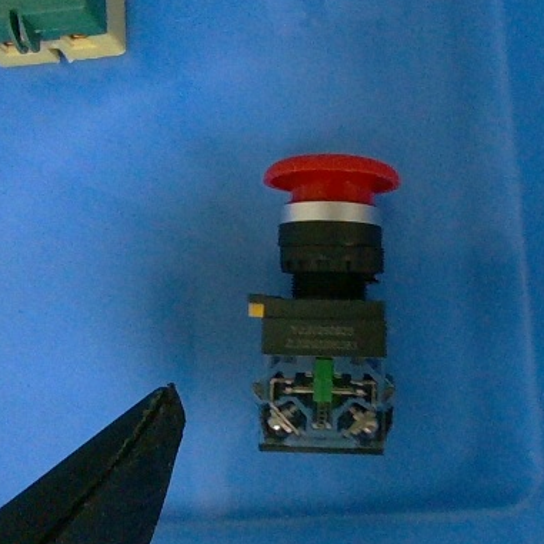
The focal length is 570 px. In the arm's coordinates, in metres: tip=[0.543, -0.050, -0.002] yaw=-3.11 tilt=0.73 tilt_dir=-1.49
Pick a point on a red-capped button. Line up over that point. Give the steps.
Red-capped button: at (326, 314)
Spot straight below the gripper: (391, 391)
Error right in the image ≈ -0.017 m
Error up in the image ≈ 0.019 m
Image right, in the arm's axes = (cos(yaw), sin(yaw)) = (cos(-3.11), sin(-3.11)) = (-1.000, -0.032)
Image up, in the arm's axes = (-sin(yaw), cos(yaw)) = (0.032, -1.000)
Move = error right · image right + error up · image up = -0.017 · (-1.000, -0.032) + 0.019 · (0.032, -1.000) = (0.018, -0.018) m
Goal = tip + move = (0.543, -0.050) + (0.018, -0.018) = (0.561, -0.068) m
Length of the move = √(0.018² + (-0.018)²) = 0.025 m
Already lined up (within 0.02 m)? 0.025 ≥ 0.02, so no
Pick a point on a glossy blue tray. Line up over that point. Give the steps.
Glossy blue tray: at (524, 136)
Spot straight below the gripper: (391, 391)
Error right in the image ≈ 0.042 m
Error up in the image ≈ 0.079 m
Image right, in the arm's axes = (cos(yaw), sin(yaw)) = (cos(-3.11), sin(-3.11)) = (-1.000, -0.032)
Image up, in the arm's axes = (-sin(yaw), cos(yaw)) = (0.032, -1.000)
Move = error right · image right + error up · image up = 0.042 · (-1.000, -0.032) + 0.079 · (0.032, -1.000) = (-0.039, -0.080) m
Goal = tip + move = (0.543, -0.050) + (-0.039, -0.080) = (0.504, -0.130) m
Length of the move = √((-0.039)² + (-0.080)²) = 0.089 m
Already lined up (within 0.02 m)? 0.089 ≥ 0.02, so no
